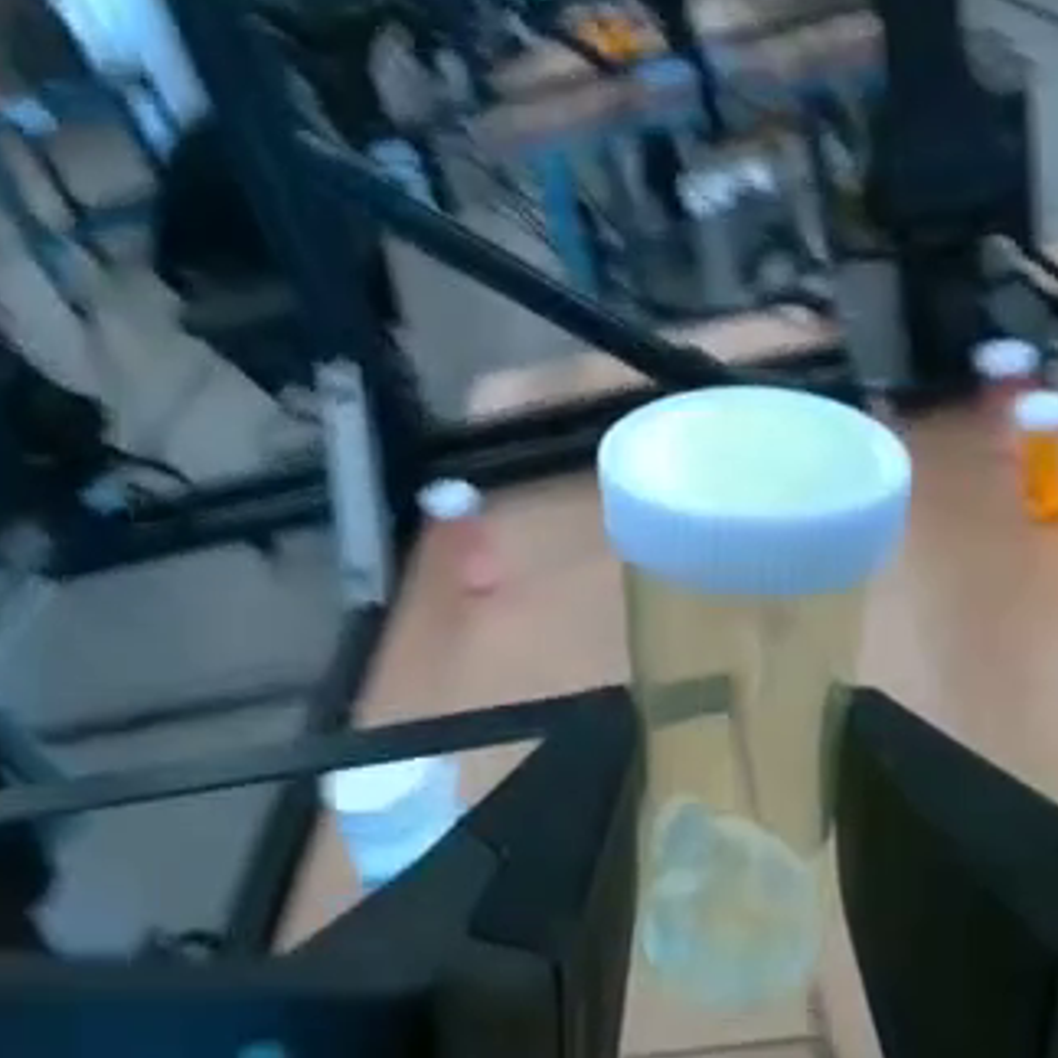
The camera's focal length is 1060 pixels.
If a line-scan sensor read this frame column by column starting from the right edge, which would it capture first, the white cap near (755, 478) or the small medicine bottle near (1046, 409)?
the small medicine bottle
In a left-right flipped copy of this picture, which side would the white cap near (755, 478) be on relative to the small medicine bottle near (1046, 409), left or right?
right
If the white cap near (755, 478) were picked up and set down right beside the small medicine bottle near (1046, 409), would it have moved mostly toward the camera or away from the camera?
away from the camera
